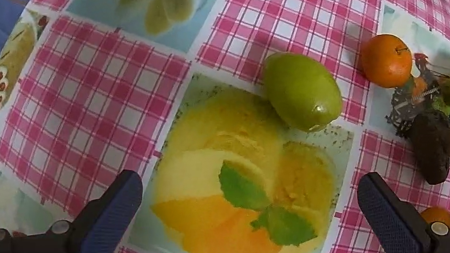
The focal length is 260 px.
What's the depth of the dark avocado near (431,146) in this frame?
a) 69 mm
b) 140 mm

b

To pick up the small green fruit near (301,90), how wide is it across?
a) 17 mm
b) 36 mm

b

